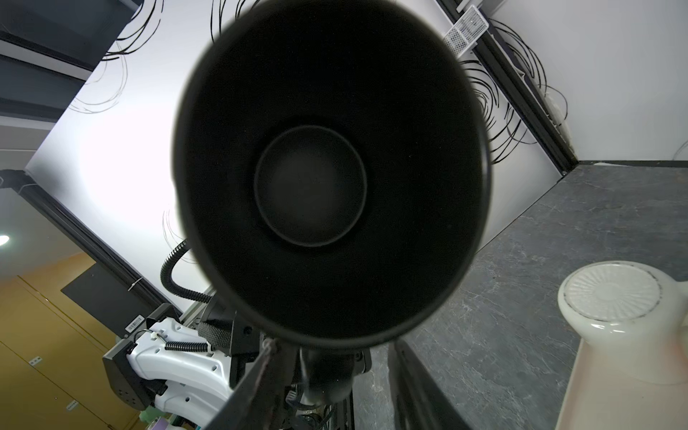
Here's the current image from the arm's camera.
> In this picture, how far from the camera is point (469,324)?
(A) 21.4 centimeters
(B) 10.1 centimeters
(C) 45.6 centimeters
(C) 45.6 centimeters
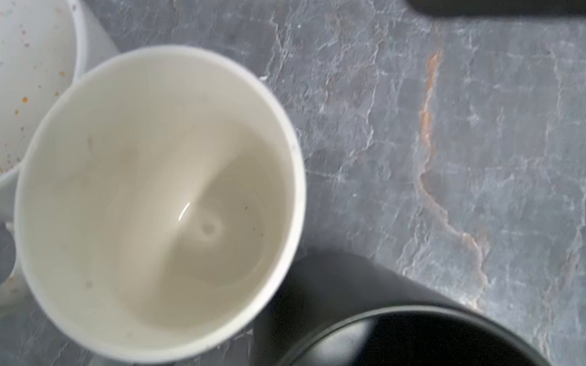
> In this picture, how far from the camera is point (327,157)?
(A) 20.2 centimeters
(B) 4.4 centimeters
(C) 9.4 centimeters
(A) 20.2 centimeters
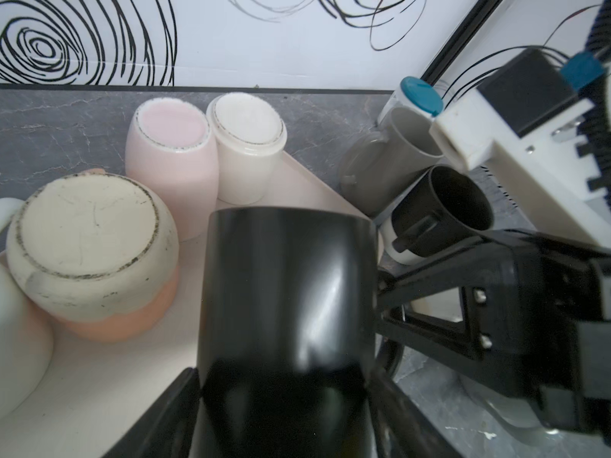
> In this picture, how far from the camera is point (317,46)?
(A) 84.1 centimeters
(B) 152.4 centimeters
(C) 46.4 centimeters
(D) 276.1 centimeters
(C) 46.4 centimeters
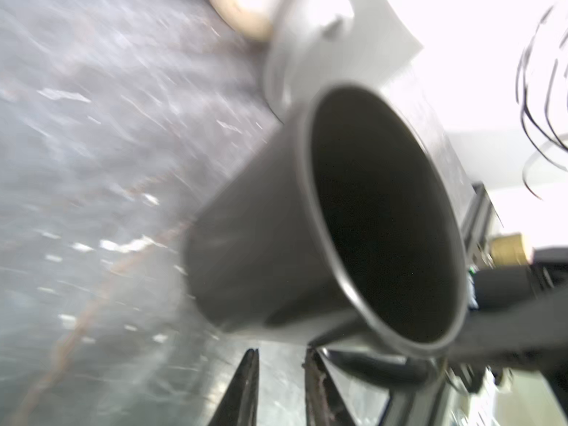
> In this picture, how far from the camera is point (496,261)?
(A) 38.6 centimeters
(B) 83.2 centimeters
(A) 38.6 centimeters
